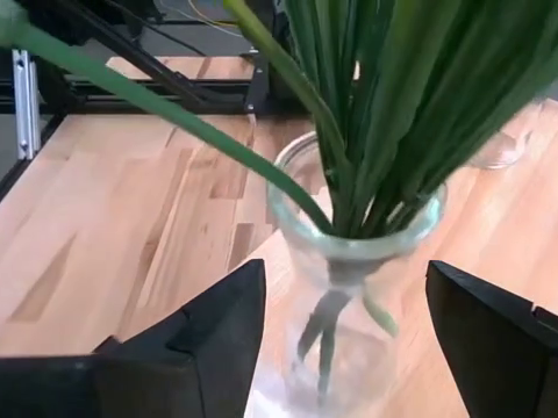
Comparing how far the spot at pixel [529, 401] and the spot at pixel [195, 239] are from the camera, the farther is the spot at pixel [195, 239].
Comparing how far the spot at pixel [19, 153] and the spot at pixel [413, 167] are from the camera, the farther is the spot at pixel [19, 153].
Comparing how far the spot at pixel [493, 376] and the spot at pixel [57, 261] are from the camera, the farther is the spot at pixel [57, 261].
